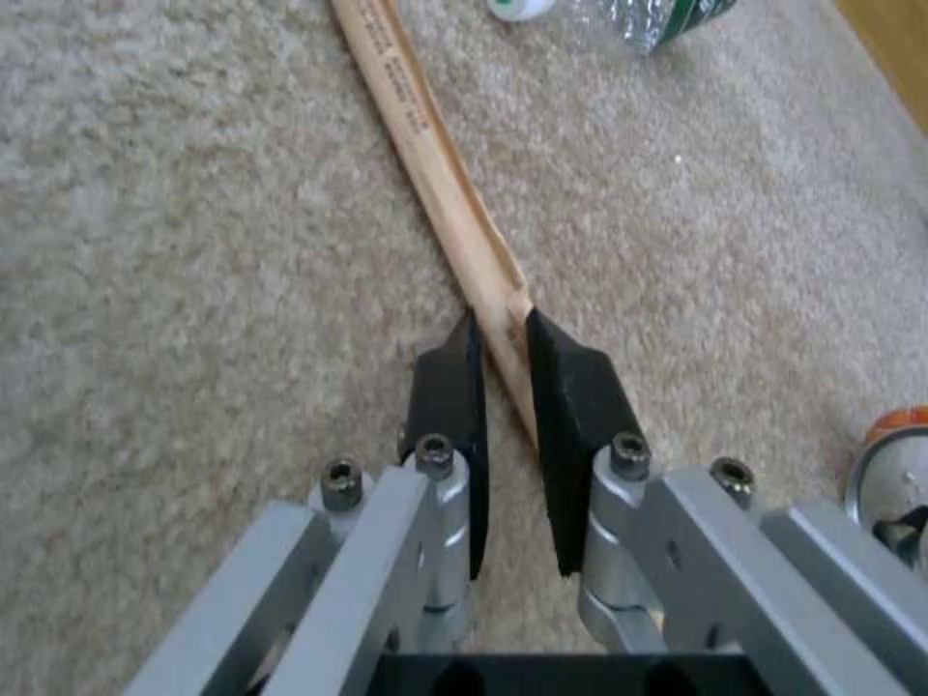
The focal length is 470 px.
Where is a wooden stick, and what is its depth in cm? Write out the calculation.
Location: (491, 278)
Edges: (432, 224), (482, 201)
Span in the image = sqrt((482 - 432)**2 + (224 - 201)**2) = 55 px
Real span ~ 1.7 cm
Distance = focal length * real span / span in the image = 470 * 1.7 / 55 = 14.5 cm
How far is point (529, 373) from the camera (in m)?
0.139
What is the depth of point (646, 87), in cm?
25.1
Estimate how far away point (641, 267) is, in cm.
19.7
